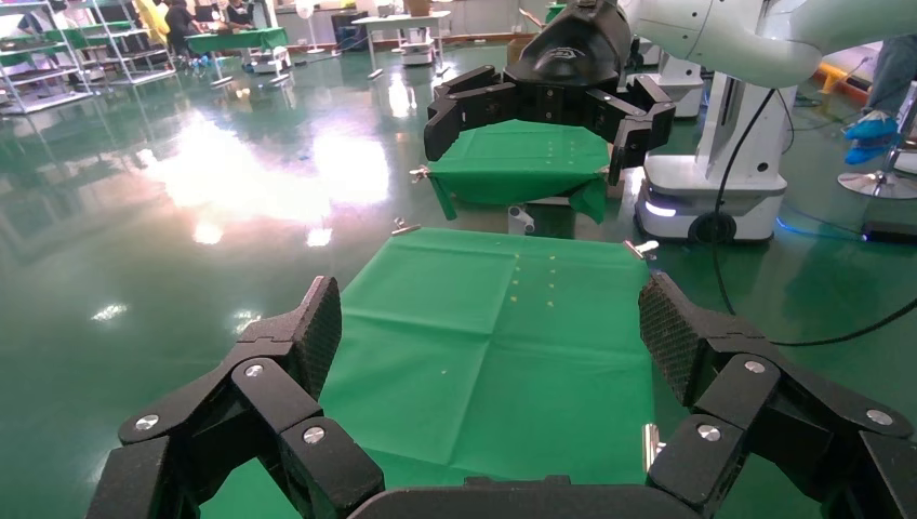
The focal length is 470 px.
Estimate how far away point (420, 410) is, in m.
0.694
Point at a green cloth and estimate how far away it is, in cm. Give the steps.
Location: (265, 38)
Edges: (189, 44), (287, 37)
Apparent size = √((287 - 189)² + (44 - 37)²) = 98 px
Actual size ≈ 103.6 cm
Distance from the camera = focal length × actual size / apparent size = 470 × 103.6 / 98 = 496.9 cm
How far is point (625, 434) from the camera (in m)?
0.658
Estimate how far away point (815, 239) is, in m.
1.599
